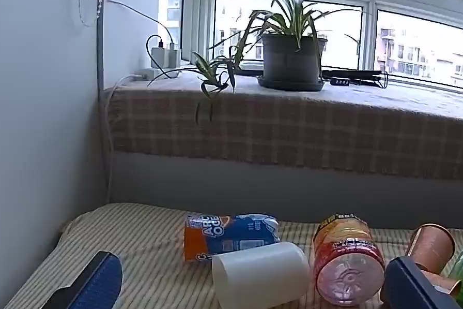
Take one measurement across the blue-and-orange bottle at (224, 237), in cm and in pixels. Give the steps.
Actual size ≈ 12.2 cm
Opposite edges: (184, 237), (278, 237)
Apparent size = 278 − 184 = 94 px
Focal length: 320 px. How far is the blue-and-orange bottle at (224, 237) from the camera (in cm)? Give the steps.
Depth = focal length × actual size / apparent size = 320 × 12.2 / 94 = 41.5 cm
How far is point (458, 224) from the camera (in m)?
0.604
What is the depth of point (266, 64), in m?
0.675
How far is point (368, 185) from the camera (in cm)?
60.3
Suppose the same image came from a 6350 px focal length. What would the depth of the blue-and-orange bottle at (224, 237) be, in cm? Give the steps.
Depth = focal length × actual size / apparent size = 6350 × 12.2 / 94 = 824.1 cm
